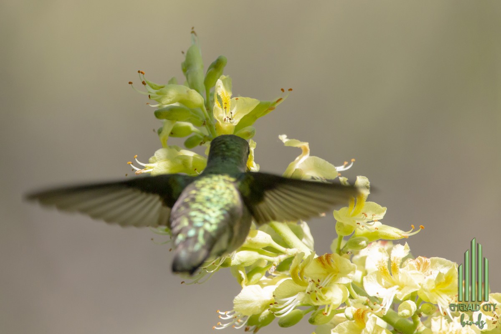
- the hummingbird at (202, 202) z-depth: 0.247 m.
- the hummingbird at (202, 202) len: 0.103 m.
